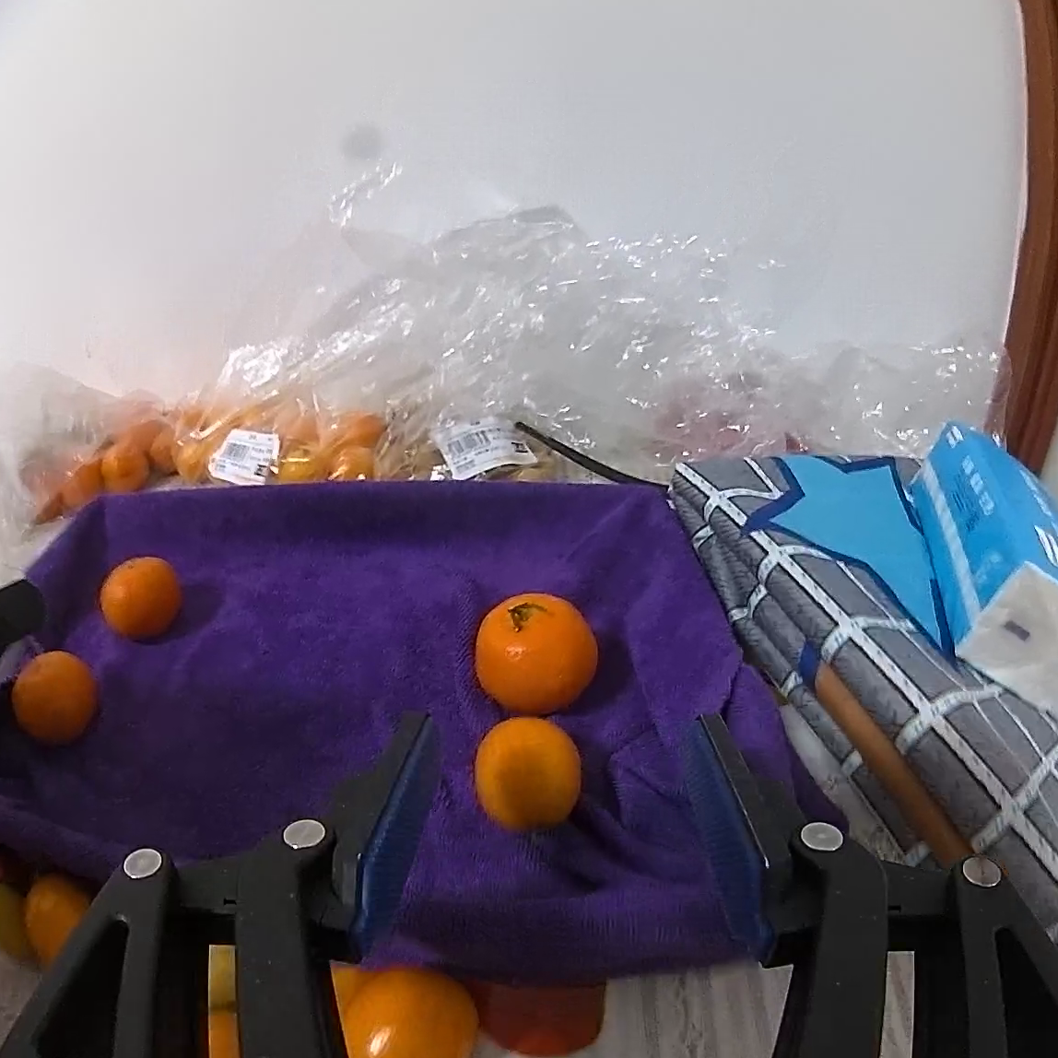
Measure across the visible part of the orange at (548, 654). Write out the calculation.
True span ≈ 4.1 cm
Opposite edges: (475, 654), (597, 654)
Apparent span = 597 - 475 = 122 px
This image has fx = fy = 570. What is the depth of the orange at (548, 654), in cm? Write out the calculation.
Distance = focal length × true span / apparent span = 570 × 4.1 / 122 = 19.2 cm
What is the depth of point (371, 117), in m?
0.290
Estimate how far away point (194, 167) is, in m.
0.285
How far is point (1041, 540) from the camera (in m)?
0.175
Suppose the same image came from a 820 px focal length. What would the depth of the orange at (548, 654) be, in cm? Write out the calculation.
Distance = focal length × true span / apparent span = 820 × 4.1 / 122 = 27.6 cm
